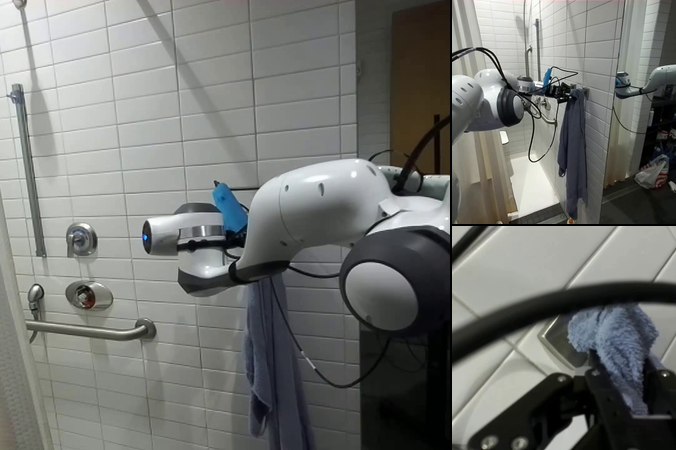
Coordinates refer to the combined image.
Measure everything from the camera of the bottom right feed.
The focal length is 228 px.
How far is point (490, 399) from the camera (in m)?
0.205
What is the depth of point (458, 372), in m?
0.188
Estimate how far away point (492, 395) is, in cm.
20.6
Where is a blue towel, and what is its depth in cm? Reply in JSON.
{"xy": [620, 338], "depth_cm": 14.2}
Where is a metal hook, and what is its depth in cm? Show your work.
Location: (564, 345)
Endpoints: (552, 324), (582, 364)
Size in the image = √((582 − 552)² + (364 − 324)²) = 50 px
True size ≈ 5.0 cm
Depth = focal length × true size ÷ size in the image = 228 × 5.0 ÷ 50 = 22.8 cm
